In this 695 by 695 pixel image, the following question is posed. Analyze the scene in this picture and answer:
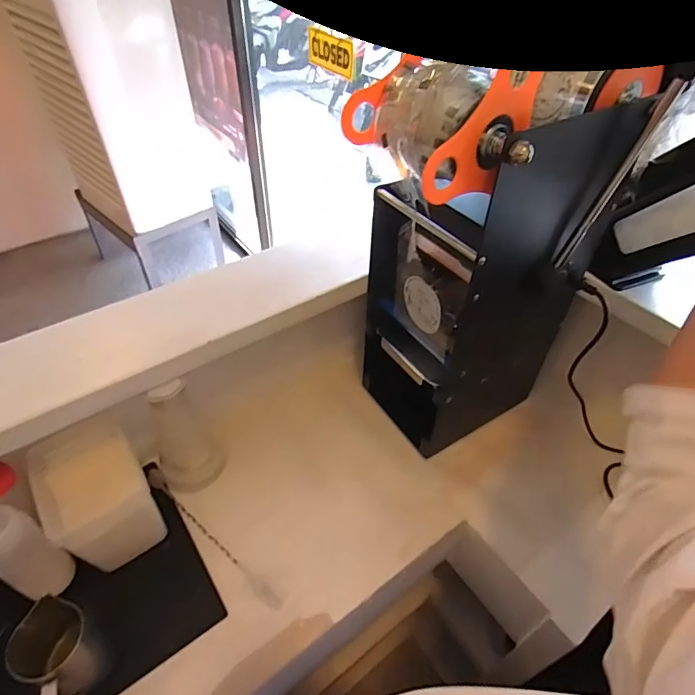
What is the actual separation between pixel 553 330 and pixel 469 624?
2.082 feet

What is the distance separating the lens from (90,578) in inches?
25.33

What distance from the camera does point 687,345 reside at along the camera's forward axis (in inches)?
13.56

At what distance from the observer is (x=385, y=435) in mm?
860

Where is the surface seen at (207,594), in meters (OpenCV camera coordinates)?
(-0.209, 0.370, 0.675)

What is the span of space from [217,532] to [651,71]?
2.762 feet

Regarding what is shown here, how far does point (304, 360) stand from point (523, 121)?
57.5 centimetres

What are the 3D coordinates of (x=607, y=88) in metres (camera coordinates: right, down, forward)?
(0.305, -0.303, 0.529)

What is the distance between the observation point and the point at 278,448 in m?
0.814

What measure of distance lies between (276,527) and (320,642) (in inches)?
6.84

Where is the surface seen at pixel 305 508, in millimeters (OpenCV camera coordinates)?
(-71, 269, 754)

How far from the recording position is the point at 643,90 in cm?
53.1

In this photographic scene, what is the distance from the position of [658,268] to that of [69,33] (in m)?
1.862

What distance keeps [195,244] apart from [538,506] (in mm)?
2382

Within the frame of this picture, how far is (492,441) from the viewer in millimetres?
850

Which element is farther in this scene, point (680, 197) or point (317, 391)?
point (317, 391)

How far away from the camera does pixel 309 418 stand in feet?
2.810

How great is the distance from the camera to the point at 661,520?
28.4cm

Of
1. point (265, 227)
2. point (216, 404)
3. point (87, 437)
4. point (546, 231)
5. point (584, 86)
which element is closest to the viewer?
point (584, 86)

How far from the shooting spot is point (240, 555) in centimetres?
68.2

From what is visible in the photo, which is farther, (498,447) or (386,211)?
(498,447)

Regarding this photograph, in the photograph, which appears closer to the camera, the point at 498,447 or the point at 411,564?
the point at 411,564

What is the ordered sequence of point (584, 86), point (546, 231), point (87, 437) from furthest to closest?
1. point (87, 437)
2. point (546, 231)
3. point (584, 86)
